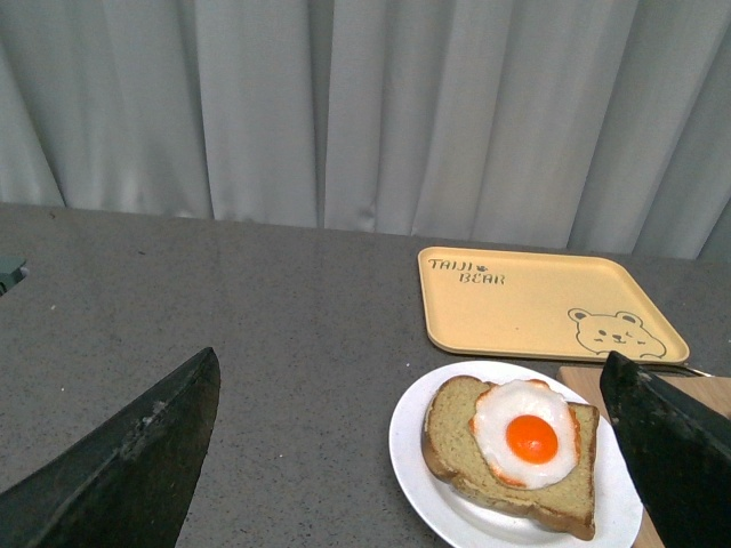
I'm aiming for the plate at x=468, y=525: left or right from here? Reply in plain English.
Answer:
Right, that's it.
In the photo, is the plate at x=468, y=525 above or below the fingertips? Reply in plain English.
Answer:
In the photo, the plate at x=468, y=525 is below the fingertips.
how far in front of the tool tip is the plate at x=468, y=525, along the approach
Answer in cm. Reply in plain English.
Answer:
Roughly 11.8 cm ahead of the tips.
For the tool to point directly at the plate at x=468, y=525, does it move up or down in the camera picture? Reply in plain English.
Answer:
Down from the camera's view.
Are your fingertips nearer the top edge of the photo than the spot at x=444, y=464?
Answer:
Yes.
